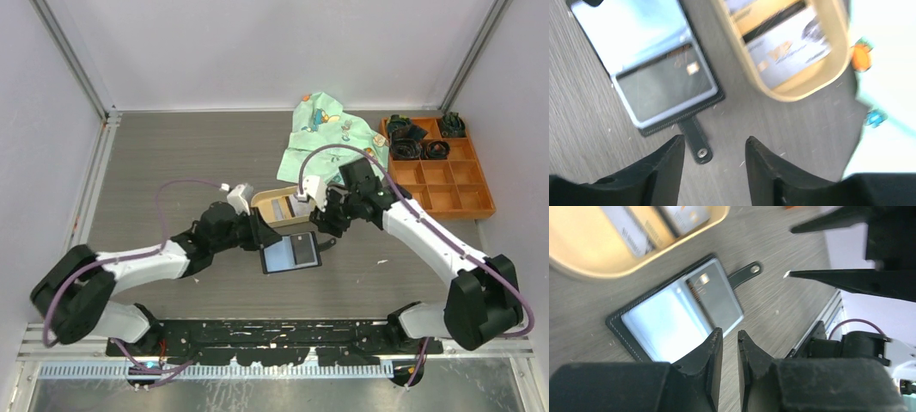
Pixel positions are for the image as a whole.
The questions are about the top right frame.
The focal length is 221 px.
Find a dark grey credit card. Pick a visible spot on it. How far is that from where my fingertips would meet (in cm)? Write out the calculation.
Where the fingertips would meet: pixel (713, 140), depth ~ 14.9 cm
Dark grey credit card: pixel (667, 87), depth ~ 22.6 cm
Ahead = object depth - fingertip depth = 22.6 - 14.9 = 7.7 cm
Right of the fingertips ~ -4.8 cm
Down from the fingertips ~ -4.4 cm
Total distance = sqrt(ahead**2 + right**2 + down**2) = sqrt(7.7**2 + (-4.8)**2 + (-4.4)**2) = 10.1 cm
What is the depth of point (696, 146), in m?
0.24
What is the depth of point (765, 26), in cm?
22.9
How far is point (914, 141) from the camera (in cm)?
28.1
